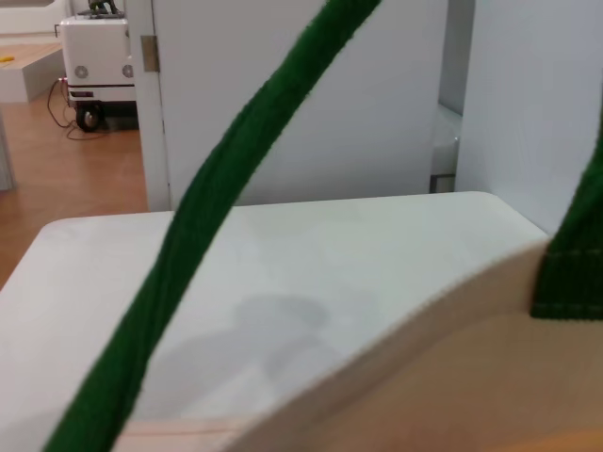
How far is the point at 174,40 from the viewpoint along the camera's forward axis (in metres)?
0.666

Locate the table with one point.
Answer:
(284, 265)

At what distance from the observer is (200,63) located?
2.236 ft

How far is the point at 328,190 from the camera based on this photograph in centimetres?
79.0

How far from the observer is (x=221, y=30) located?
26.53 inches

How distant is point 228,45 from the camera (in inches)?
26.84

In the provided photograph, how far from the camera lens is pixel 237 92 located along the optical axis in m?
0.704

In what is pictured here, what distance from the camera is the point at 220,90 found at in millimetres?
698

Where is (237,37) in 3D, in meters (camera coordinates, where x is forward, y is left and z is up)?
(0.680, 0.083, 0.226)

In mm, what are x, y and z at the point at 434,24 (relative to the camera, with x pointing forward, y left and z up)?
(733, -162, 260)

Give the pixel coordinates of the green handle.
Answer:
[189, 245]

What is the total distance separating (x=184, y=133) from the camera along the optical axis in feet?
2.321
